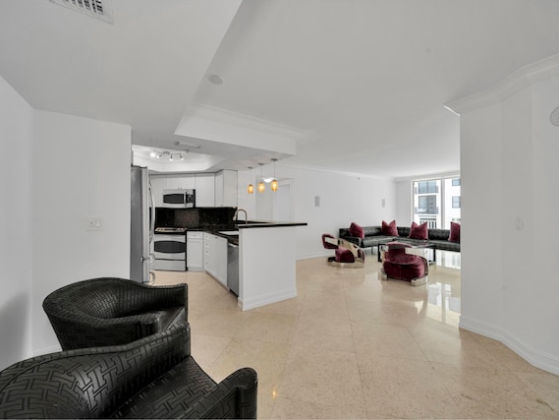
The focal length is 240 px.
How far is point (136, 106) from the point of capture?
210 centimetres

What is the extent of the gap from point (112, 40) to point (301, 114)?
2085mm

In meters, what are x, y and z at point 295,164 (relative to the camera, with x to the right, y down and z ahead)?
(0.43, -1.19, 6.23)

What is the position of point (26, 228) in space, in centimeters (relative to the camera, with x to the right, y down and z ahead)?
(-209, 15, 201)

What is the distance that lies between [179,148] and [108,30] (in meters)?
2.35

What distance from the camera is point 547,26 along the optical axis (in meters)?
1.51

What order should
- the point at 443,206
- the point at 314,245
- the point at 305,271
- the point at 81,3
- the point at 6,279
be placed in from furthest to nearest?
1. the point at 443,206
2. the point at 314,245
3. the point at 305,271
4. the point at 6,279
5. the point at 81,3

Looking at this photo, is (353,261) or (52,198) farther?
(353,261)

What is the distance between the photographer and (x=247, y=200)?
5.82m

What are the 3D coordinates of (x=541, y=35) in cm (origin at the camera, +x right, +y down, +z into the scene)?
(182, -120, 160)

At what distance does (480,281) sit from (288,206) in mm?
4830

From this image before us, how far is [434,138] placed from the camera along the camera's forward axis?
13.1 ft

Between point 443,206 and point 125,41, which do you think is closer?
point 125,41

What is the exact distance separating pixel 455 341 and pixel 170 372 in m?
2.61

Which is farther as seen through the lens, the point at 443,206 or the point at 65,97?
the point at 443,206

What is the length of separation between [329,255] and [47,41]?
21.9ft

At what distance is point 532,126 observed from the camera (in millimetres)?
1970

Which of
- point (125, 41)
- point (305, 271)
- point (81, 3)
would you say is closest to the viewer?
point (81, 3)

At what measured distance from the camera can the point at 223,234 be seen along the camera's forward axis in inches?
160

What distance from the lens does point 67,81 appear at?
167 centimetres

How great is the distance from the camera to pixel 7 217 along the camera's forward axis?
5.69 feet

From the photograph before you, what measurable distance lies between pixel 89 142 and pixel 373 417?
10.5ft

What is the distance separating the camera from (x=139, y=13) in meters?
1.13
